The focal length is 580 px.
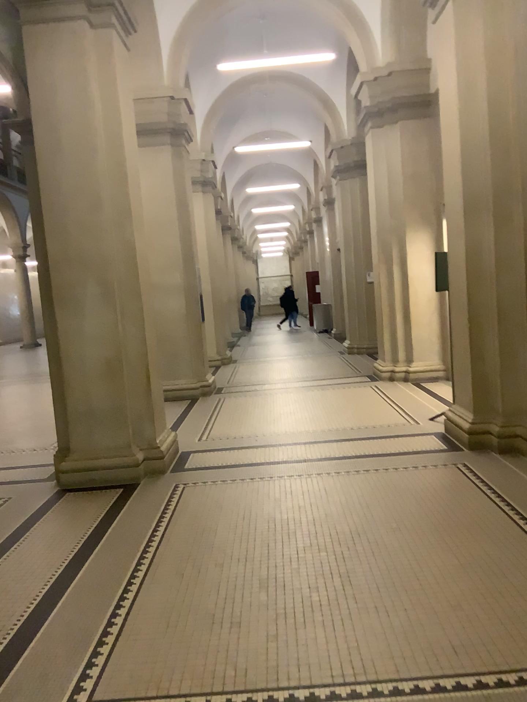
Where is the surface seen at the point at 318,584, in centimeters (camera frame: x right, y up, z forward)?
(29, -125, 302)

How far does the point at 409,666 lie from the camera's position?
2336 millimetres

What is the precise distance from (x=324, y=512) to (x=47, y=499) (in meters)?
2.26

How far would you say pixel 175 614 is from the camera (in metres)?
2.84

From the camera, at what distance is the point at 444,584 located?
9.62 feet

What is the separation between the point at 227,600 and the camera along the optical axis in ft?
9.61

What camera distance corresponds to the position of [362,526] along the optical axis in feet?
12.1

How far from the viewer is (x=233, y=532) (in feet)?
12.4

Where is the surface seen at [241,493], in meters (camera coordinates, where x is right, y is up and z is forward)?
(-0.16, -1.16, 4.49)

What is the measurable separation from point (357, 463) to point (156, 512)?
1.75 metres

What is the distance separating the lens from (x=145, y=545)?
3.68 m

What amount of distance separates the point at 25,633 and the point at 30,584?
536 mm

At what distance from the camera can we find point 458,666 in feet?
7.58

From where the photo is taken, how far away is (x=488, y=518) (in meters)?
3.66

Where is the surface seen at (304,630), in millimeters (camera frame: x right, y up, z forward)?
(191, -1299, 2621)
